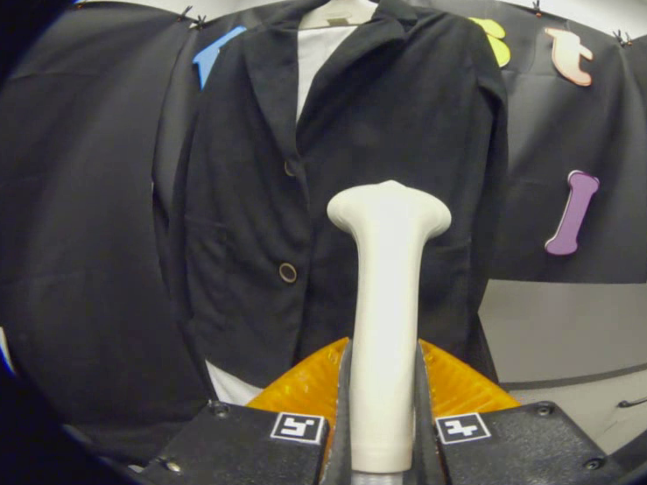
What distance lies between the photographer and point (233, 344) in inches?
13.26

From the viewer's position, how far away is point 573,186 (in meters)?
0.558

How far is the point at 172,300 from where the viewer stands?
42.4 cm

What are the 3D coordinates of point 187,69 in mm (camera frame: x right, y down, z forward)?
(-580, -719, 775)

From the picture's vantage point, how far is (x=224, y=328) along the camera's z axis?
1.118 feet

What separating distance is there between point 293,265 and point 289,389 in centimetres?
20.7

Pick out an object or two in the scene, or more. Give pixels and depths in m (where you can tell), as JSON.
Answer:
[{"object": "garment steamer", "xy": [387, 304], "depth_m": 0.126}, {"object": "black cloth wall", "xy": [73, 199]}, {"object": "dark jacket", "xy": [322, 172], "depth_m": 0.285}, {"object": "grey cabinet", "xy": [590, 339], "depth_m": 0.190}, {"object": "pale hanger", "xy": [341, 8]}]

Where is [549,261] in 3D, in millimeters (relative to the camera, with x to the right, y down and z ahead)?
(667, 77, 646)

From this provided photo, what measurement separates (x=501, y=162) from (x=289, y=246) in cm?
25.6

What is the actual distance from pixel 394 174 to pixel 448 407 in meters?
0.244

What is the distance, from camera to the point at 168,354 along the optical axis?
993mm

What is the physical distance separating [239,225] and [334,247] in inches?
4.54

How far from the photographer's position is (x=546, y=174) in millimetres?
579

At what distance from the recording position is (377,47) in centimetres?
23.6

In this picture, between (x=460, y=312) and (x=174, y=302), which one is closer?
(x=460, y=312)

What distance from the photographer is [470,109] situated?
239mm

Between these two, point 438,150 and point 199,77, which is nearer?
point 438,150

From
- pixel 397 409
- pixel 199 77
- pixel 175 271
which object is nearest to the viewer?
pixel 397 409
